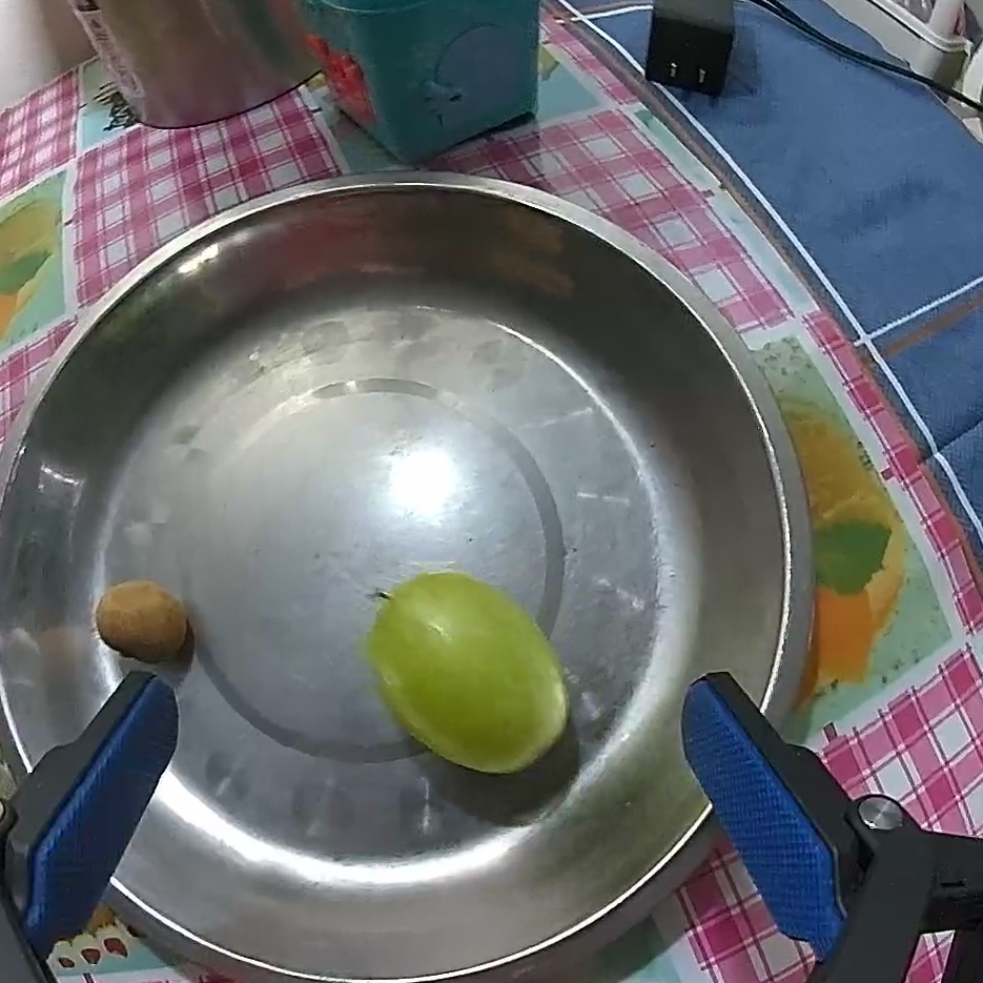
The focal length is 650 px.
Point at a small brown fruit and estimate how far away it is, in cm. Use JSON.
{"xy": [142, 618], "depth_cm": 16.6}
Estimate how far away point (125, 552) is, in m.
0.19
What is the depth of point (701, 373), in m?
0.16
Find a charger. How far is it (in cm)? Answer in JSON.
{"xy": [687, 40], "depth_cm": 20.9}
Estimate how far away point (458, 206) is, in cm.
18.4
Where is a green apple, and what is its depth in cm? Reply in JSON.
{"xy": [468, 671], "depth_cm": 13.7}
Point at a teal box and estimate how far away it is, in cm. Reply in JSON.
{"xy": [429, 40], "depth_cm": 17.7}
